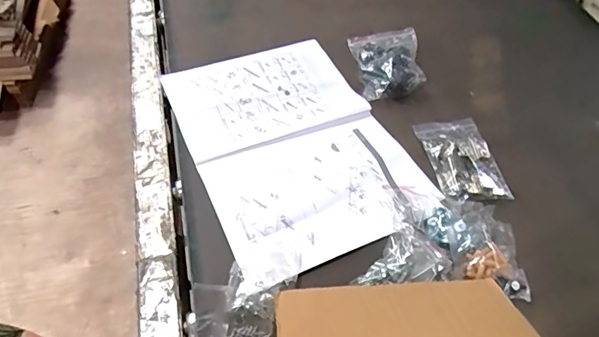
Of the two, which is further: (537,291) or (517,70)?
(517,70)

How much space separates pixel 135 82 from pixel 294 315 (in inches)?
20.45

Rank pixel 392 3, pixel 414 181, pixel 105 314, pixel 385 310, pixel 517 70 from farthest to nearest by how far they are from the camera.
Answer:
pixel 105 314
pixel 392 3
pixel 517 70
pixel 414 181
pixel 385 310

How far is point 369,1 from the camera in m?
1.008

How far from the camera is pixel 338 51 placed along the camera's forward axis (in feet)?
2.928

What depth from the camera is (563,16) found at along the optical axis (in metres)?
0.945

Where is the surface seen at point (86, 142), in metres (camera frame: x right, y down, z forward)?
(-0.868, -0.107, 1.847)

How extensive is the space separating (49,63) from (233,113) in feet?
6.621

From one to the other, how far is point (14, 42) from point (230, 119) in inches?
64.38

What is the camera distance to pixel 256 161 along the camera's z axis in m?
0.657

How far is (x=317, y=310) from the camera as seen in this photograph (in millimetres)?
434

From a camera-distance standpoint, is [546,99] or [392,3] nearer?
[546,99]

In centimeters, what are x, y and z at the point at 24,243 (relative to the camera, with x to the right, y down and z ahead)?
(-94.9, 25.9, 156.3)

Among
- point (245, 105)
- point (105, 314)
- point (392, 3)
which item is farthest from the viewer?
point (105, 314)

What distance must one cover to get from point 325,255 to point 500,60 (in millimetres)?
549

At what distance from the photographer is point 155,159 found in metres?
0.670

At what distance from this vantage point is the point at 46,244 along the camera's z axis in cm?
155.3

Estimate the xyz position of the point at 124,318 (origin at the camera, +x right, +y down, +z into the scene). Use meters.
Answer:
(-0.540, 0.460, 1.395)

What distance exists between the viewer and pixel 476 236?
57.3 cm

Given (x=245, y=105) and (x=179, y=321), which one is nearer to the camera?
(x=179, y=321)

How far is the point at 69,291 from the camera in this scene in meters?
1.431

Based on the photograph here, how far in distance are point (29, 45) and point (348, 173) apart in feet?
6.048

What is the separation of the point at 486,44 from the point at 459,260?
1.673ft
